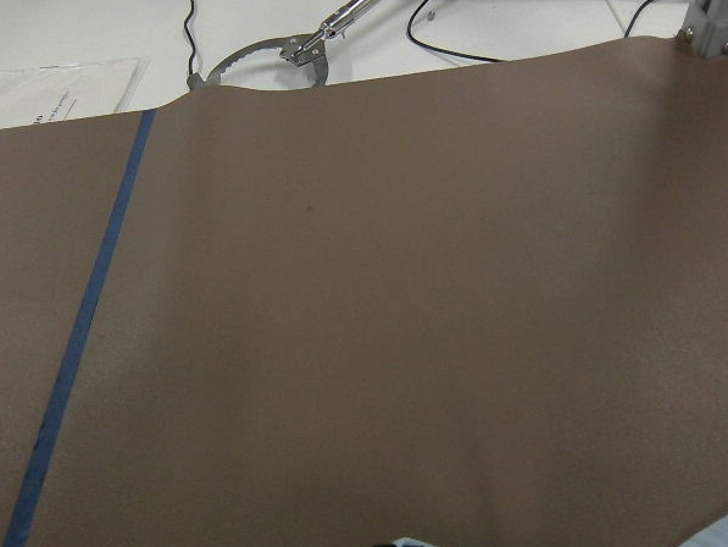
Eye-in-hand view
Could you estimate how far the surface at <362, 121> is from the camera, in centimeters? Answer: The camera is 36.8 centimeters from the surface at <362, 121>.
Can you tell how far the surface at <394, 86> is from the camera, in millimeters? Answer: Around 385 millimeters.
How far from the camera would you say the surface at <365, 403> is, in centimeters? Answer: Close to 25.2 centimeters.
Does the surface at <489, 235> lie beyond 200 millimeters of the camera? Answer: yes
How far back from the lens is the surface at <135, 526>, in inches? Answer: I'd say 9.1 inches.
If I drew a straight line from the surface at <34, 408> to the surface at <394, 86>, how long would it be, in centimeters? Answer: Best guess: 28.6 centimeters.
